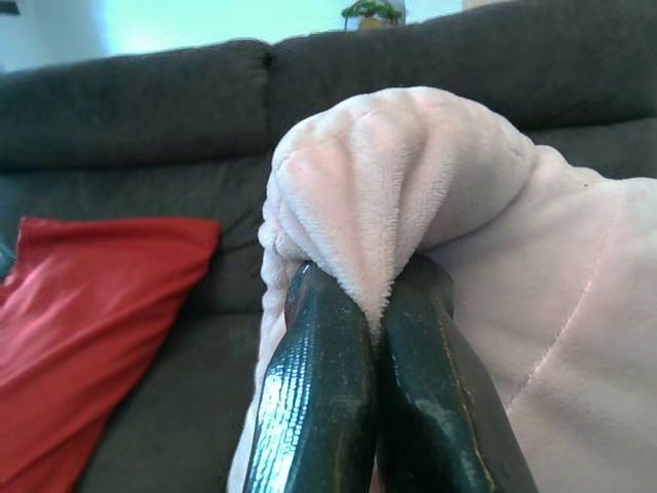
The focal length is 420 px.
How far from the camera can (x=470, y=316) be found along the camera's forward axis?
0.105 meters

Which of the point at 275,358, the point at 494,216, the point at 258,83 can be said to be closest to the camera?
the point at 275,358

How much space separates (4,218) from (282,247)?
105.4 cm

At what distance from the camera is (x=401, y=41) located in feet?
2.351

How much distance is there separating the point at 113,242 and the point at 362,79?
573mm

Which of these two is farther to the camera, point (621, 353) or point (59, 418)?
point (59, 418)

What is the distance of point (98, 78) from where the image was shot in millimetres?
840

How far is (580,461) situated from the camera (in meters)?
0.086

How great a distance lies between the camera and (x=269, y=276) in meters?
0.129

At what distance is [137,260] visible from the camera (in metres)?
0.772

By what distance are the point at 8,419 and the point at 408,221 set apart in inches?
24.55

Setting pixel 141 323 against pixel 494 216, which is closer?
pixel 494 216

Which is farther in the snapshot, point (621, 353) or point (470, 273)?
point (470, 273)

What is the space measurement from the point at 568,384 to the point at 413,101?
7.3 centimetres

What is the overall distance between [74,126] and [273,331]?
931mm

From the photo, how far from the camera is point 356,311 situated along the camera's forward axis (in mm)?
66

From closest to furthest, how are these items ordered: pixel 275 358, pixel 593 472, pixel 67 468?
pixel 275 358 < pixel 593 472 < pixel 67 468

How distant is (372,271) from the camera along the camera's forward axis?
7.1cm

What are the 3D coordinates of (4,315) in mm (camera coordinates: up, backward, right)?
(-125, -695, -550)

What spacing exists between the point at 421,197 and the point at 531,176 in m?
0.047

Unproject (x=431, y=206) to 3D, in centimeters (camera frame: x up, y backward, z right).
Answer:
(0.7, -8.2, 2.0)

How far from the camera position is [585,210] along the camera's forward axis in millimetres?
106

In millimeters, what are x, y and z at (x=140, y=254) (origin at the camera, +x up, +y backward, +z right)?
(-24, -786, -363)
